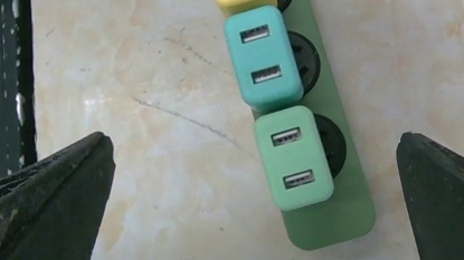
Reading the image from its top edge downward, does the power strip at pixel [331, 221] come after the teal plug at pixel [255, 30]?
Answer: yes
Rotating the picture 90 degrees counterclockwise, which would sit farther left, the teal plug or the power strip?
Answer: the teal plug
Viewed in portrait after an anticlockwise quarter-turn, does the power strip lie toward the bottom or top?
Answer: top
Which would be the incorrect pick if the instruction was 'take the one on the right in this view', the power strip or the teal plug?
Answer: the teal plug
